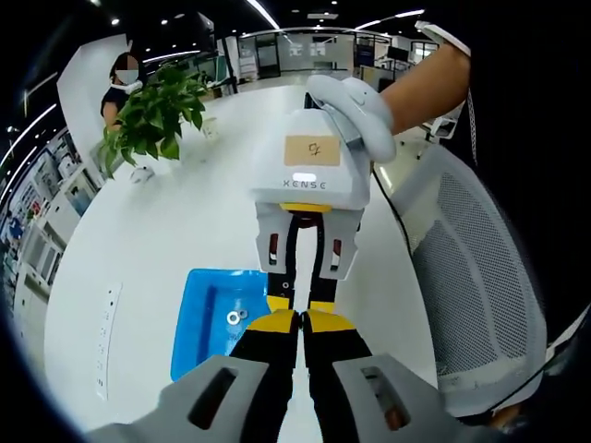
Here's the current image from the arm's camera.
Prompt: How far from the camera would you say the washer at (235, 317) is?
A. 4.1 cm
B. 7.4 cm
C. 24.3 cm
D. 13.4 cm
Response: C

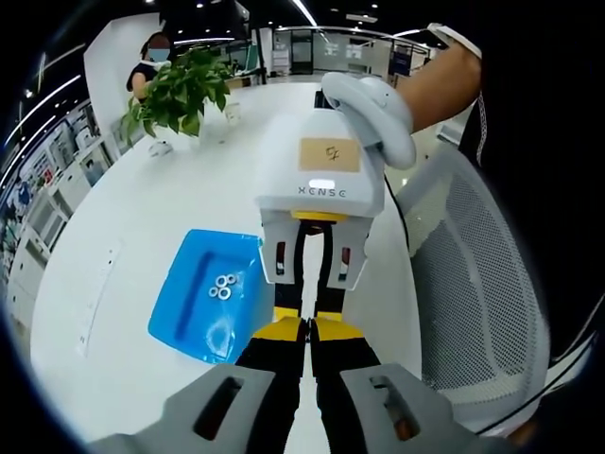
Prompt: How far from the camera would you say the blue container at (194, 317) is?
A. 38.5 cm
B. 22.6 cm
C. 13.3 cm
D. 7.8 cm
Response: B

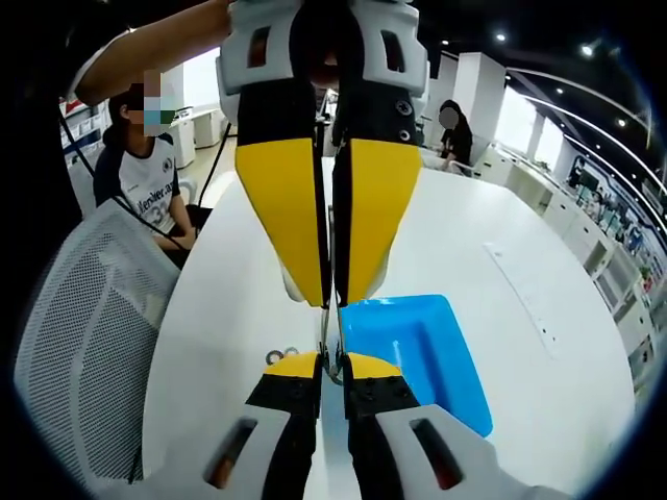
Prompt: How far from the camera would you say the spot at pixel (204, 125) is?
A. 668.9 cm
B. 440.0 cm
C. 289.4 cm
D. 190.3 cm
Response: C

